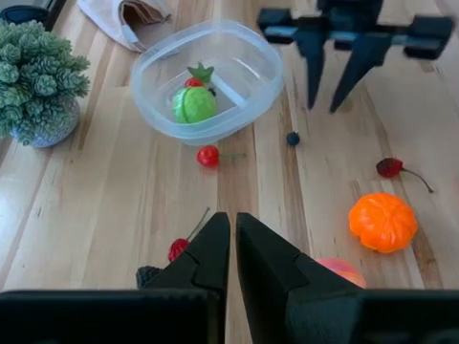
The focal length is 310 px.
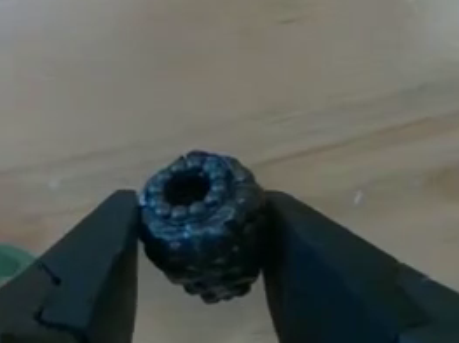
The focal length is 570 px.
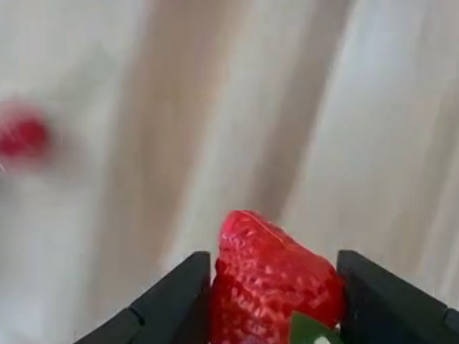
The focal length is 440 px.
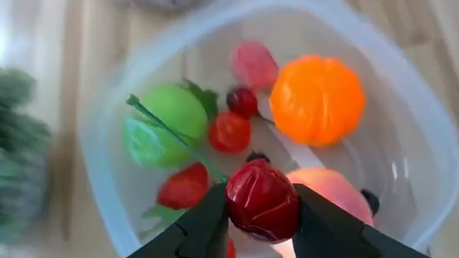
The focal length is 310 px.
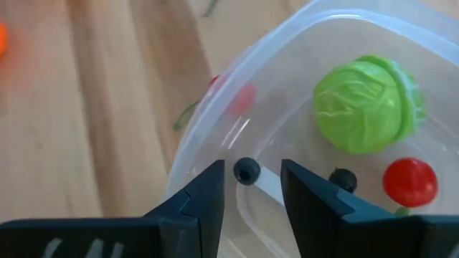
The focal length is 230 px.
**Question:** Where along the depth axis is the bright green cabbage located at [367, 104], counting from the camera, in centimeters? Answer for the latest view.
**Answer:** 11.6

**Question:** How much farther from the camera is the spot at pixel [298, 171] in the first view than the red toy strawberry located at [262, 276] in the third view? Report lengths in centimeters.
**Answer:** 24.8

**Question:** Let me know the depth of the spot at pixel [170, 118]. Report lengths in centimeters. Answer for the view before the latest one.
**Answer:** 18.0

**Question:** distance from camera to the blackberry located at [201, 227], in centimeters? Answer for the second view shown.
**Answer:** 9.4

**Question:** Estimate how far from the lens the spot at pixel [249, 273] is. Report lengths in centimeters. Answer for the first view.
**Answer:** 8.5

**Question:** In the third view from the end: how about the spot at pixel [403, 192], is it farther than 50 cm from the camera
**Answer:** Nope.

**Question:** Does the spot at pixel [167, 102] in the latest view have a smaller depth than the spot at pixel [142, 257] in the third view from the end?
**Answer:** Yep.

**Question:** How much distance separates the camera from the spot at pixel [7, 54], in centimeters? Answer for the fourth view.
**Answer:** 28.6

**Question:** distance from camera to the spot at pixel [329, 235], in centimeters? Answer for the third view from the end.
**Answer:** 19.4

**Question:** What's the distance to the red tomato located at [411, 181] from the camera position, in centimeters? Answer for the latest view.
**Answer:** 12.6

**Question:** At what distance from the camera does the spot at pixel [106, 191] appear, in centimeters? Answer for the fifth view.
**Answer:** 14.3

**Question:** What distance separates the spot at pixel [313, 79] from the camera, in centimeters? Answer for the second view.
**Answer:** 11.1

